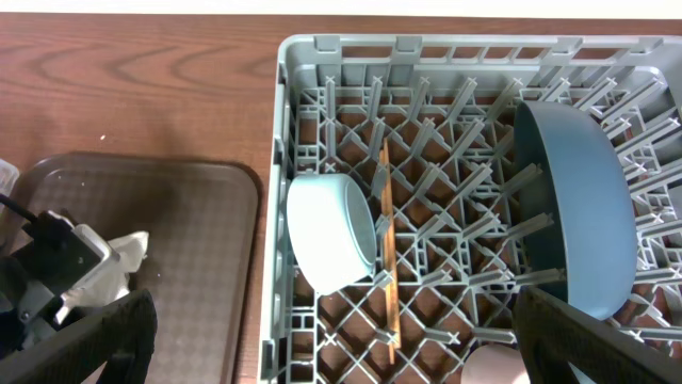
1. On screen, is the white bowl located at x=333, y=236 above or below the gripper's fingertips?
above
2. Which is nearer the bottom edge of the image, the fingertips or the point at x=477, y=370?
the point at x=477, y=370
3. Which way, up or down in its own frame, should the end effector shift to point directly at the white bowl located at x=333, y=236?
down
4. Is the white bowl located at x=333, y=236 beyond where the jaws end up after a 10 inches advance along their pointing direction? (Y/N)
N
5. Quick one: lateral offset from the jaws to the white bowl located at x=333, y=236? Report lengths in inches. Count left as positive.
0.2
